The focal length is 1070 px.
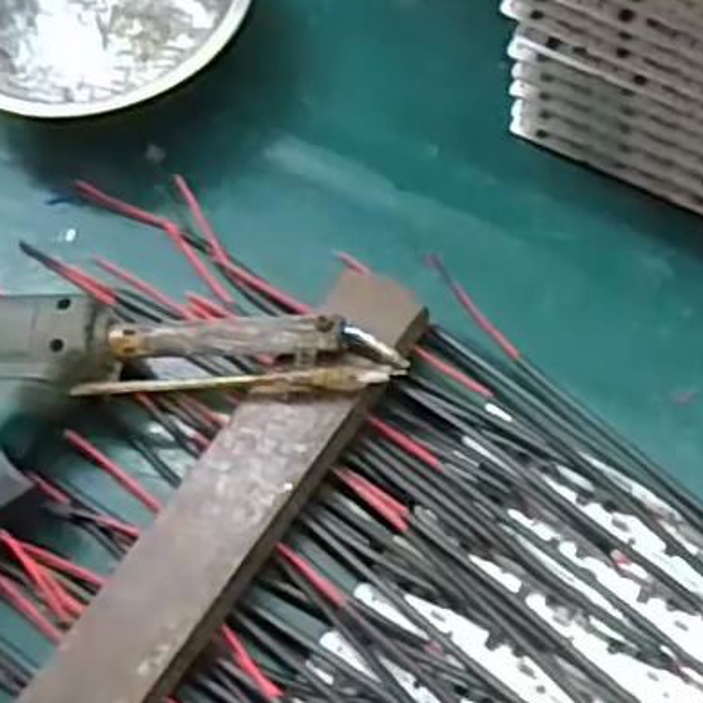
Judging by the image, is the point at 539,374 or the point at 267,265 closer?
the point at 539,374

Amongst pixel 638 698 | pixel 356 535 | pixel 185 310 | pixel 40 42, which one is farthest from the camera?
pixel 40 42

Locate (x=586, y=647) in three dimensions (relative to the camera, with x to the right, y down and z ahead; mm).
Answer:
(76, 96, 337)

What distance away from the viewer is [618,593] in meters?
0.343

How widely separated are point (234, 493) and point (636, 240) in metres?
0.182

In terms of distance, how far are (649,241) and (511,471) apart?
0.112 metres

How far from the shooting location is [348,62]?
0.469 m

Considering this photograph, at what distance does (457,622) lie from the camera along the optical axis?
348mm

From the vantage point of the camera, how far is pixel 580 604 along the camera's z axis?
345 millimetres

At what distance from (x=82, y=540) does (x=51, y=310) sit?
8.0cm

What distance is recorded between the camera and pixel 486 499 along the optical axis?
365mm

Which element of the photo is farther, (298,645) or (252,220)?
(252,220)

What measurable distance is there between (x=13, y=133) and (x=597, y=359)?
256 millimetres

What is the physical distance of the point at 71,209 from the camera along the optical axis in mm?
454

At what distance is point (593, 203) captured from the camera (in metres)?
0.423

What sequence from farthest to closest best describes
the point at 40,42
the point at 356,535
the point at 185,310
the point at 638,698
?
the point at 40,42 > the point at 185,310 > the point at 356,535 > the point at 638,698

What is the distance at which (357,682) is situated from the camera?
34.3cm

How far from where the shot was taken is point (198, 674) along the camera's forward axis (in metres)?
0.353

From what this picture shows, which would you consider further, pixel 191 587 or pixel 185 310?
pixel 185 310

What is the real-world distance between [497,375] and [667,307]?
0.237 feet

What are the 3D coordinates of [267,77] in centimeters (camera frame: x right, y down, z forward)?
(-3.3, -11.3, 47.0)

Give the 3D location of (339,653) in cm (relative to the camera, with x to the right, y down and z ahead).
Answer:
(-0.4, 9.9, 34.9)

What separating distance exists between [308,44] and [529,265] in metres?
0.142
